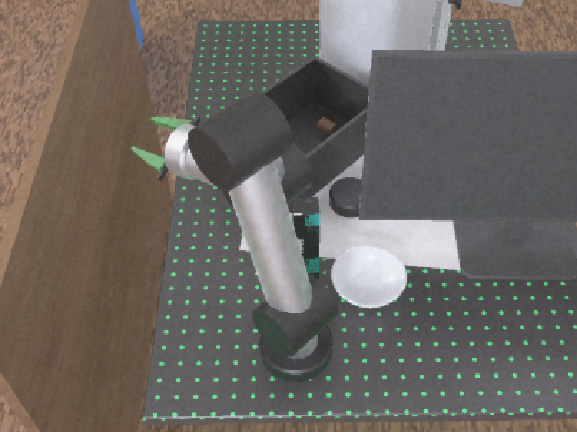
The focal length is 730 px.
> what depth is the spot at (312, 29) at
Measured from the camera, the spot at (312, 29) is 1.85 metres away.
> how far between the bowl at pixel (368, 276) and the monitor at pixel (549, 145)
Between the bowl at pixel (368, 276) and the monitor at pixel (549, 145), the distance is 0.39 metres.
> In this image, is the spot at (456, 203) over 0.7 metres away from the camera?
Yes.
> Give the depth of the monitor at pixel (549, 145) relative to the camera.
The depth of the monitor at pixel (549, 145) is 1.18 metres.
